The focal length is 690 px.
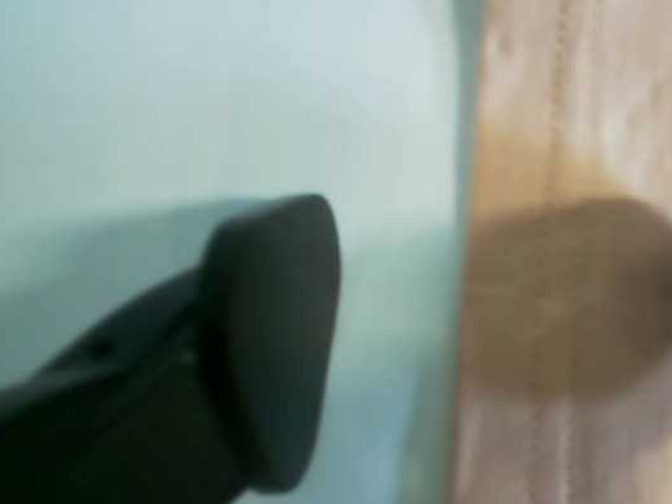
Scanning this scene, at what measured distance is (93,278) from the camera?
130 mm

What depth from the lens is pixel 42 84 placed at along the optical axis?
137mm

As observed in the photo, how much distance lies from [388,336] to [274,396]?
3.4cm

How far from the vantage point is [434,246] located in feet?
0.385

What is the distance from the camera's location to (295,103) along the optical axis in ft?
0.414

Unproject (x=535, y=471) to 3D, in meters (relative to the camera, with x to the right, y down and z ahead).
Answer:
(0.032, 0.036, 0.107)

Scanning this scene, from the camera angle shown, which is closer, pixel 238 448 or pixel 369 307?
pixel 238 448

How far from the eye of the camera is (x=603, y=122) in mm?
112

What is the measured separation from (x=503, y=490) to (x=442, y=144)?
59 millimetres

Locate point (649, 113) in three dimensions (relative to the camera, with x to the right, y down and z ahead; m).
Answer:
(0.053, -0.024, 0.111)

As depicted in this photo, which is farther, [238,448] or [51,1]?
[51,1]

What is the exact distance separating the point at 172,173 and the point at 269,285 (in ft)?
0.161

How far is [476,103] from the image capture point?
119mm

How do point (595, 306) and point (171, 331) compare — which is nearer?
point (171, 331)

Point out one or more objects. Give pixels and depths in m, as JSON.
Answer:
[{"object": "fabric", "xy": [578, 302], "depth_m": 0.110}]

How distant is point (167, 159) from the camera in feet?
0.426

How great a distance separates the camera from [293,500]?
0.383ft
